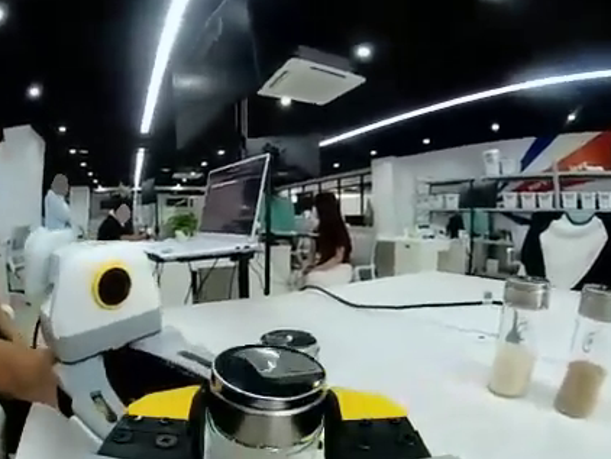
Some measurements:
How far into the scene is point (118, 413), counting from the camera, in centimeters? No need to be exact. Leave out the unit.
11
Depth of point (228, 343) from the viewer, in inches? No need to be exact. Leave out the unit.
16
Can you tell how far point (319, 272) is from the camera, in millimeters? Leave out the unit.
2264
